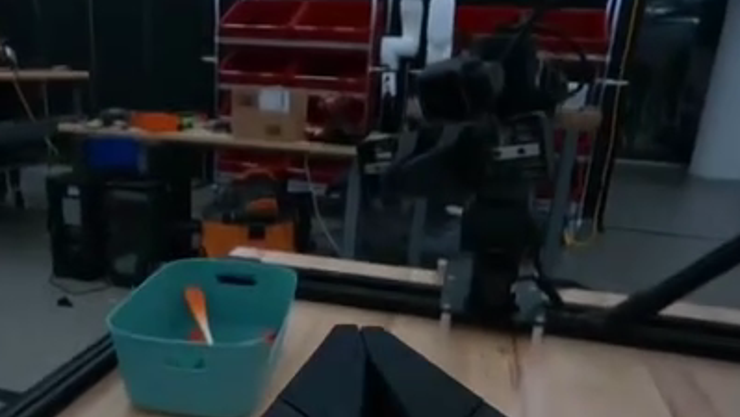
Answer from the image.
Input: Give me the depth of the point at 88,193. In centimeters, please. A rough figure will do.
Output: 282 cm
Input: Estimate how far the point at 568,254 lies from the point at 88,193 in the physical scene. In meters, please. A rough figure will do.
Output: 2.50 m
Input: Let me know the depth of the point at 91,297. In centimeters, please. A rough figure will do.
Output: 268 cm
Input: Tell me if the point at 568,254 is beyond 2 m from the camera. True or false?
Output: True
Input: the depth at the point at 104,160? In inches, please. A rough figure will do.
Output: 126 in
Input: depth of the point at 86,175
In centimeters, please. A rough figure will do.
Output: 294 cm
